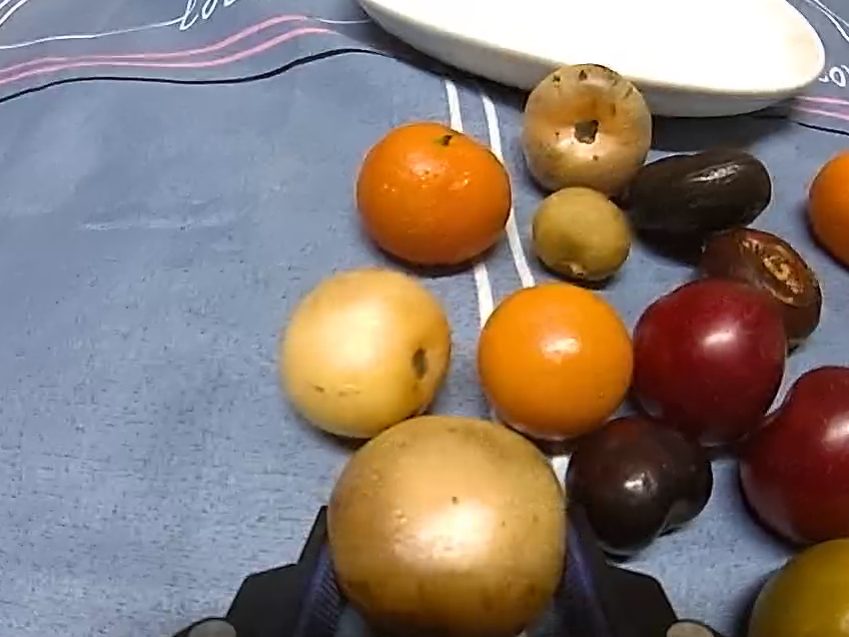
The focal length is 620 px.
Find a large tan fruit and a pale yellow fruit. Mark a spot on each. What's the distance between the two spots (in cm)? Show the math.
Large tan fruit: pixel (447, 535), depth ≈ 9.6 cm
Pale yellow fruit: pixel (364, 352), depth ≈ 12.5 cm
Gap across the image ≈ 3.4 cm
Depth gap = 12.5 − 9.6 = 2.9 cm
Total distance = √(gap across the image² + depth gap²) = √(3.4² + 2.9²) = 4.5 cm
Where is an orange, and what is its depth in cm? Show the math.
Pixel: (555, 362)
Edges: (520, 290), (591, 430)
Span in pixels = √((591 − 520)² + (430 − 290)²) = 157 px
Real span ≈ 3.4 cm
Distance = focal length × real span / span in pixels = 620 × 3.4 / 157 = 13.4 cm
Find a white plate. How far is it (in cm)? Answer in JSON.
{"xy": [580, 4], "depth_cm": 29.9}
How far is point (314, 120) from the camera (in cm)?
21.9
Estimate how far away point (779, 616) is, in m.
0.099
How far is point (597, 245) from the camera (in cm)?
16.7
